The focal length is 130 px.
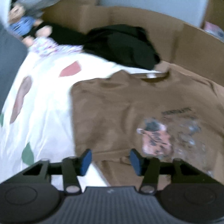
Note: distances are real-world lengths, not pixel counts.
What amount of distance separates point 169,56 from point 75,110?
0.454 m

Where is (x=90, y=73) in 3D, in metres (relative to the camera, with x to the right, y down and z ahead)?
(-0.069, -0.124, 0.392)

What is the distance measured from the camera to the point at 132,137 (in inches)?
12.46

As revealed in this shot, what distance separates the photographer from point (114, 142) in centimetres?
30.9

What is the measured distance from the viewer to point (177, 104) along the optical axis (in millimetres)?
367

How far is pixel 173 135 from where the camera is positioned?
317mm

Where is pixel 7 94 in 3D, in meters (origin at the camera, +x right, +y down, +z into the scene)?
(-0.355, -0.069, 0.319)

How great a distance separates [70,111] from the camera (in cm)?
34.3

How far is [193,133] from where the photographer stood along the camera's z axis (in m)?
0.317

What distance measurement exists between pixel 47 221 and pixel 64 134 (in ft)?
1.014

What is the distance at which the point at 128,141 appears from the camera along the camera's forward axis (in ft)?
1.020

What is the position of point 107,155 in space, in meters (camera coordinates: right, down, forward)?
(-0.010, 0.103, 0.293)

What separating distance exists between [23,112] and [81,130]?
214mm

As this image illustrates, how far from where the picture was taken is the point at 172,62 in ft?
1.634

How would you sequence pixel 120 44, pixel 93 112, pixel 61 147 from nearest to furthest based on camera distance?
pixel 61 147 → pixel 93 112 → pixel 120 44

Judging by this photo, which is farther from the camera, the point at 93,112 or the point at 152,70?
the point at 152,70

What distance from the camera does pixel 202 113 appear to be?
35.0 cm

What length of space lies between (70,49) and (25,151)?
437 mm

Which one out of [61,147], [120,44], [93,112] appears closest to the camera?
[61,147]

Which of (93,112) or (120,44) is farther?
(120,44)

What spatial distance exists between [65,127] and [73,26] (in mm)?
483

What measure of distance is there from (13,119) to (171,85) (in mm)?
557

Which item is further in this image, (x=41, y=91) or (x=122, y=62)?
(x=122, y=62)
